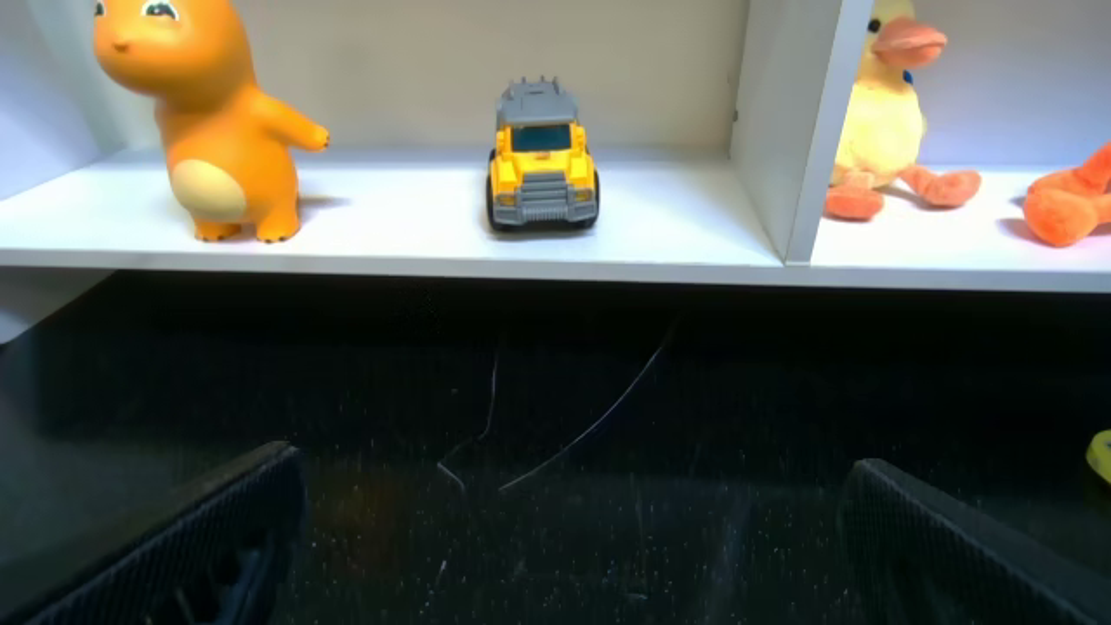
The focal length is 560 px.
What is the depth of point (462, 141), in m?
0.47
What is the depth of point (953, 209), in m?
0.33
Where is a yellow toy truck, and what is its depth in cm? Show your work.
Position in the image: (542, 181)
Edge pixels: (490, 154), (589, 152)
Size in pixels = √((589 - 490)² + (154 - 152)²) = 99 px
Actual size ≈ 5.6 cm
Distance = focal length × actual size / size in pixels = 560 × 5.6 / 99 = 31.7 cm
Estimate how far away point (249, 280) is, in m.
0.48
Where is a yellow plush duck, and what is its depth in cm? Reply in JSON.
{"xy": [886, 122], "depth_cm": 32.3}
